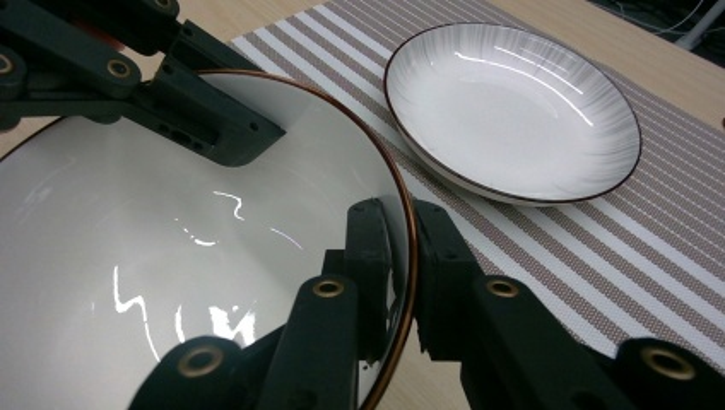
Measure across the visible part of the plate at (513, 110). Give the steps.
Physical size ≈ 17.7 cm
Edges: (387, 69), (636, 164)
Size in the image = √((636 − 387)² + (164 − 69)²) = 267 px
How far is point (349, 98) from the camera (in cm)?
29.1
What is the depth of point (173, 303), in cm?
13.9
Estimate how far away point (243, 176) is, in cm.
14.2
